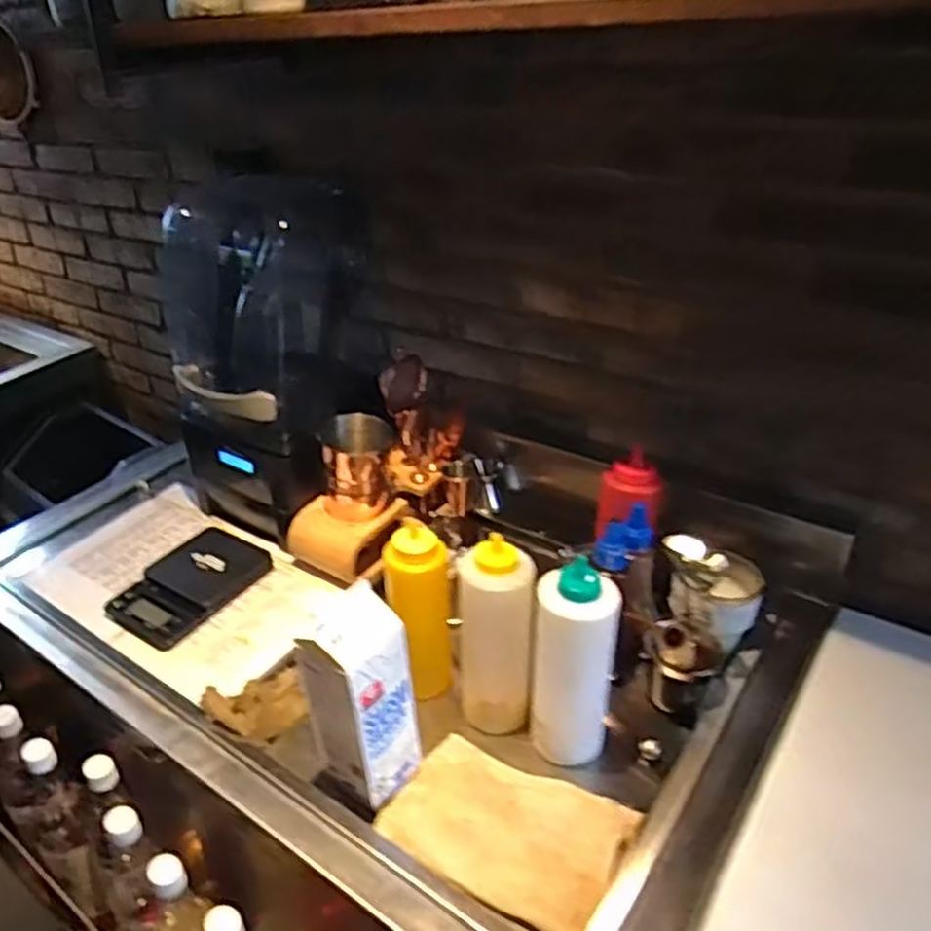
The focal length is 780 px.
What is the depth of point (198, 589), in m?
1.00
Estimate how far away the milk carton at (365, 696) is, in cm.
73.2
